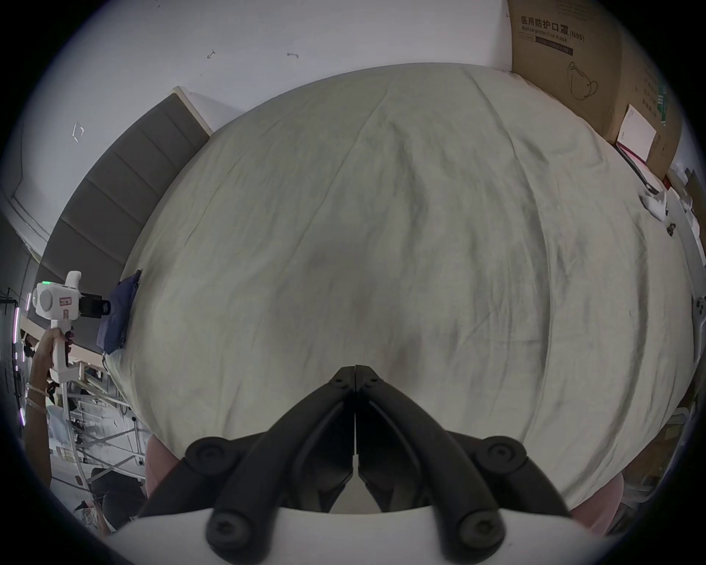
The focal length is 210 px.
Question: farther from camera: the surface at (493, 278) or the surface at (213, 365)? Reply in plain English.
Answer: Ranking the surface at (493, 278) and the surface at (213, 365) by depth, the farther comes out as the surface at (213, 365).

Question: farther from camera: the surface at (266, 383) or the surface at (288, 129)? Reply in plain English.
Answer: Ranking the surface at (266, 383) and the surface at (288, 129) by depth, the farther comes out as the surface at (288, 129).

Question: farther from camera: the surface at (333, 116) or the surface at (265, 410)? Reply in plain English.
Answer: Ranking the surface at (333, 116) and the surface at (265, 410) by depth, the farther comes out as the surface at (333, 116).

Question: Find the distance between the surface at (180, 247) and the camera. Reply in plain English.
Answer: The camera is separated from the surface at (180, 247) by 11.2 in.

Question: Estimate how far the surface at (493, 278) lies from the surface at (288, 129) in the physical scene. Reply in plain English.
Answer: As the crow flies, the surface at (288, 129) to the surface at (493, 278) is 18.0 in.

Question: How far is the surface at (333, 116) away from the surface at (180, 247)? Reply in plain English.
Answer: distance from the surface at (333, 116) to the surface at (180, 247) is roughly 14.8 in

